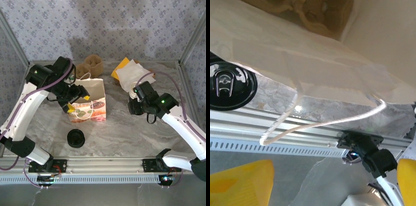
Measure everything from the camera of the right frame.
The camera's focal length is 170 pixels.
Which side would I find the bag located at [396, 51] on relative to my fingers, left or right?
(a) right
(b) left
a

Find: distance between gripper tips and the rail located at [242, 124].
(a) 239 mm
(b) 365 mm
b

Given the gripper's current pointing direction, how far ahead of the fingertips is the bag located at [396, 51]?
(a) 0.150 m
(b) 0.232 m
a

